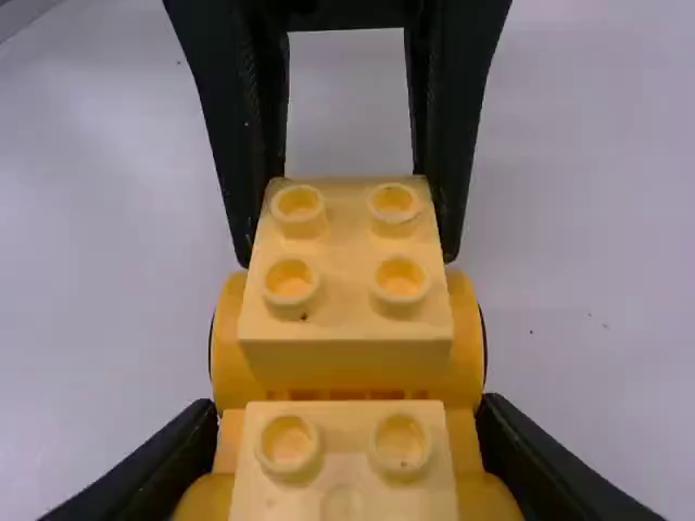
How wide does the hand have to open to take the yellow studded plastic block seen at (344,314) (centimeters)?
The width of the yellow studded plastic block seen at (344,314) is 3.3 cm.
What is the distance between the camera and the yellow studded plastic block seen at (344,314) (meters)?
The depth of the yellow studded plastic block seen at (344,314) is 0.068 m.
